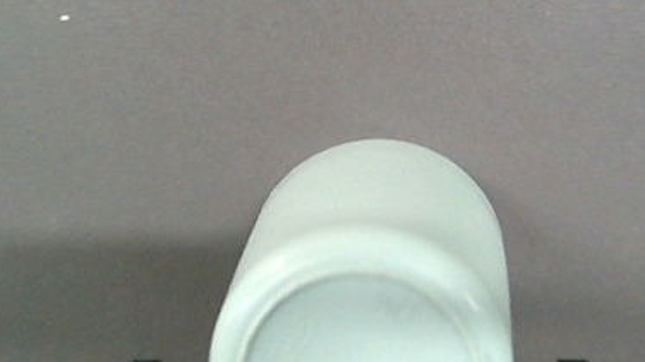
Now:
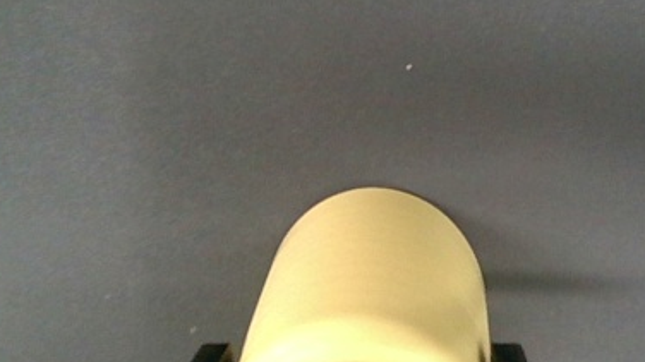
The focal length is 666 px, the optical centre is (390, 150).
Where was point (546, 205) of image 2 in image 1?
out of view
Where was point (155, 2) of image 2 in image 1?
out of view
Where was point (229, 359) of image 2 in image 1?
on the gripper
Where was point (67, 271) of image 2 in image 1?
out of view
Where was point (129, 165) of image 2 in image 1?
out of view
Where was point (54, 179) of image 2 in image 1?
out of view
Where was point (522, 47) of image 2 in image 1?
out of view
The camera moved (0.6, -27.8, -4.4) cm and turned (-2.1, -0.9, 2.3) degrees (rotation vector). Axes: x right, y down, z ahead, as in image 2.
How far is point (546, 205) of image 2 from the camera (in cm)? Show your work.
Match in image 1: out of view, so can't triangulate
Depth by eye ~ 20.9 cm
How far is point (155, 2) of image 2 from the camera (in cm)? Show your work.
Match in image 1: out of view, so can't triangulate
Depth by eye ~ 20.3 cm
